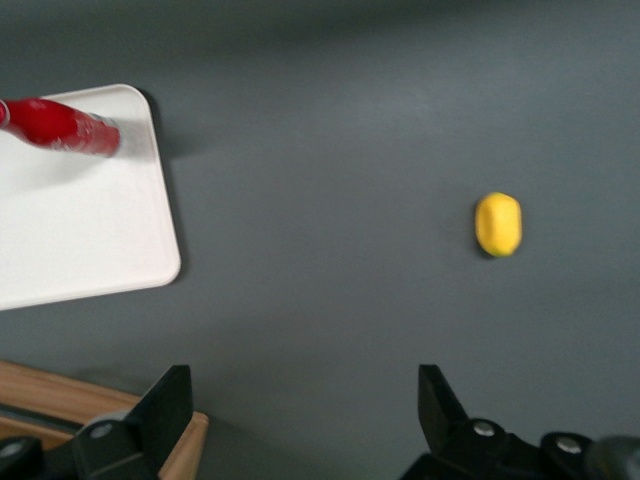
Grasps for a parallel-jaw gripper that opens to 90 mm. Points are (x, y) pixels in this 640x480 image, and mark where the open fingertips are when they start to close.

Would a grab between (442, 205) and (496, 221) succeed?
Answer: No

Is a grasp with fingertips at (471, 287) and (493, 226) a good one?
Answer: No

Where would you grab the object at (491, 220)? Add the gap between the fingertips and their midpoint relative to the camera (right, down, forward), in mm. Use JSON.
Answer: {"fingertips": [[485, 257], [512, 196]], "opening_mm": 88, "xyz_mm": [233, -18, 512]}

